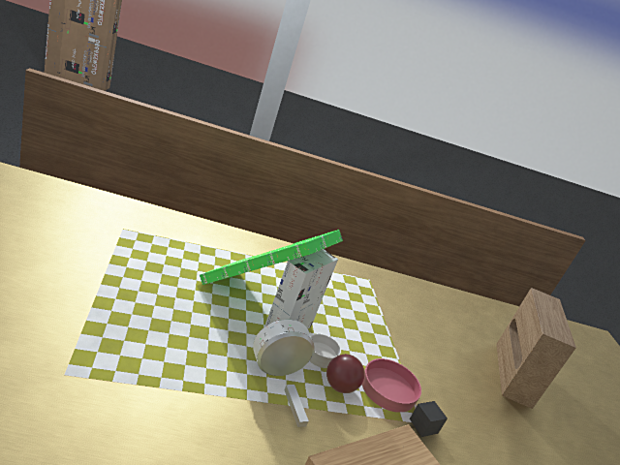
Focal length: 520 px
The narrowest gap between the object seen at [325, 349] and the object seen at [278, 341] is 0.021 m.
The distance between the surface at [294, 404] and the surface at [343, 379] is 0.081 m.
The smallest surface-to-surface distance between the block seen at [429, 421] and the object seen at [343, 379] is 0.084 m.
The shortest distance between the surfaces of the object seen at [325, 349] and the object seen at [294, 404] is 0.071 m.
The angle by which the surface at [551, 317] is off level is 0°.
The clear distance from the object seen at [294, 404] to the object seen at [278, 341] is 0.023 m.
